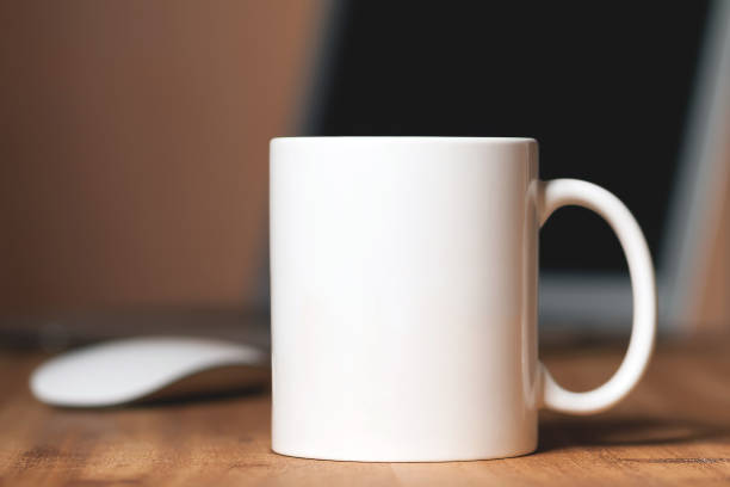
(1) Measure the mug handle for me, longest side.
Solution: 7.0 cm
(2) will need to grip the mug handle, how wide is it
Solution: 4.3 cm
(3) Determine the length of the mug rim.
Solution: 8.1 cm
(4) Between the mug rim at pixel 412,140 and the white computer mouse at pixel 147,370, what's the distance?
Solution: 18.5 cm
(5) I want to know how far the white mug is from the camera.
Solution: 50.8 cm
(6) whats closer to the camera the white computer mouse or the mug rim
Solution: the mug rim
